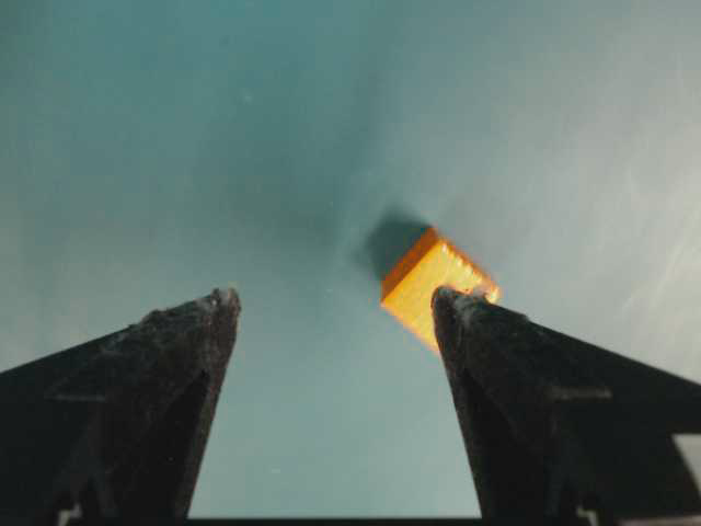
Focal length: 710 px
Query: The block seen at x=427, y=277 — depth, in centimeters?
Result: Close to 21.2 cm.
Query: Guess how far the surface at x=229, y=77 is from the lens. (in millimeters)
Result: Around 220 mm.
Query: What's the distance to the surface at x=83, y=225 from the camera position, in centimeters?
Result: Maybe 23.4 cm.
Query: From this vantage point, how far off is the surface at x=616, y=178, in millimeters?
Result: Approximately 220 mm.
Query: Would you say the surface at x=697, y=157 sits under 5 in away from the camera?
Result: no
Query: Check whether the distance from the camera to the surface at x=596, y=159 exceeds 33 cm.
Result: no
